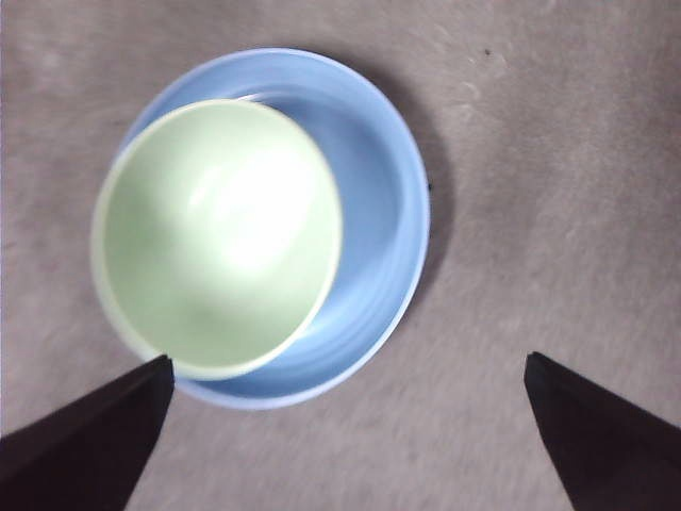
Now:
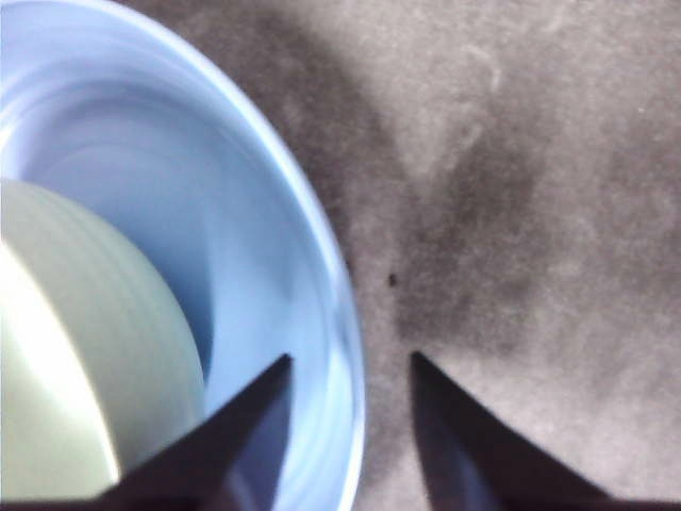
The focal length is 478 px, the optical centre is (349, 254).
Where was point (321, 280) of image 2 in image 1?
[400, 185]
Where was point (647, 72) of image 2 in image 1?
[535, 97]
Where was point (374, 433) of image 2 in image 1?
[421, 271]
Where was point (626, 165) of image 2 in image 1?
[530, 131]
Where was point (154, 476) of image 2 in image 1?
on the gripper
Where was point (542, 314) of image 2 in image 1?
[502, 196]
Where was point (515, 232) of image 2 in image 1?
[489, 161]
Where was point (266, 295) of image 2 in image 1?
[368, 199]
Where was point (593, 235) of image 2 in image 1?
[520, 160]
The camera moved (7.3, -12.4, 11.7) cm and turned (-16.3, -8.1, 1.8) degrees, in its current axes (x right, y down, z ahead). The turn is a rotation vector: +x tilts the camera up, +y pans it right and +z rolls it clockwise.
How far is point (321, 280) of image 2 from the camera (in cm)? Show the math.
Match in image 1: (400, 185)
Lens distortion: small
Corrected for the turn = (400, 185) rotated by (16.3, 8.1, -1.8) degrees = (473, 29)
Disparity in y = 29 - 280 = -251 px
Pixels from centre = 29 - 254 = -225 px
Depth = (focal length * move down - pixels from centre * move ahead) / disparity = (478 * (-12.4) - (-225) * 11.7) / (-251) = (-5927.2 - (-2632.5)) / (-251) = -3294.7 / (-251) = 13.1 cm
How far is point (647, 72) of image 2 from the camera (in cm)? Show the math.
Match in image 1: (535, 97)
Lens distortion: small
Corrected for the turn = (535, 97) rotated by (16.3, 8.1, -1.8) degrees = (648, -104)
Disparity in y = -104 - 72 = -176 px
Pixels from centre = -104 - 254 = -358 px
Depth = (focal length * move down - pixels from centre * move ahead) / disparity = (478 * (-12.4) - (-358) * 11.7) / (-176) = (-5927.2 - (-4188.6)) / (-176) = -1738.6 / (-176) = 9.9 cm
